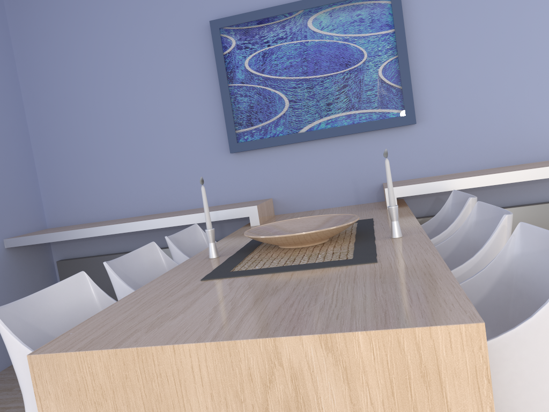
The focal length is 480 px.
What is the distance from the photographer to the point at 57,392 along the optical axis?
1.10 meters

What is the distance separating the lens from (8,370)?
3.12 metres

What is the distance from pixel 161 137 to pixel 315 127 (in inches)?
44.6

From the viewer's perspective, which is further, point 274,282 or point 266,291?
point 274,282

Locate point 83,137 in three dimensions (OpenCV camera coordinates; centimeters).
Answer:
(-144, -52, 358)

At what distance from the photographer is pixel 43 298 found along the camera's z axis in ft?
5.19

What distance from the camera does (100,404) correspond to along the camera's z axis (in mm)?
1080

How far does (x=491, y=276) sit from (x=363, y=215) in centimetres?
119

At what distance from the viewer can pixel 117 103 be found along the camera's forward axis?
3.50 meters

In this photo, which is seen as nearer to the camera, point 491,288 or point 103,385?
point 103,385

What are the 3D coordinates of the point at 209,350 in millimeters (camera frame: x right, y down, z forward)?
(-137, 306, 1011)

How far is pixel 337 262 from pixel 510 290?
53cm

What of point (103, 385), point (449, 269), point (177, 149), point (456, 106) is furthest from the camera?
point (177, 149)

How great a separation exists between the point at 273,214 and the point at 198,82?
107 cm

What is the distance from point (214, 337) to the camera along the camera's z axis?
104cm

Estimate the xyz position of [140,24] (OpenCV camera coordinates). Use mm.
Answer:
(-959, -1296, 3395)

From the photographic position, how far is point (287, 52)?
3.14 m

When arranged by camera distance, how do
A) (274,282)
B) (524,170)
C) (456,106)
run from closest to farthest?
(274,282)
(524,170)
(456,106)

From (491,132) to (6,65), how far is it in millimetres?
3452

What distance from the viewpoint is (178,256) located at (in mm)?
2422

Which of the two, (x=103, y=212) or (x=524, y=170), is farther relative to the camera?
(x=103, y=212)

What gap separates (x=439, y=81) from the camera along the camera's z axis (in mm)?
3042

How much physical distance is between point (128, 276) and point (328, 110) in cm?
172
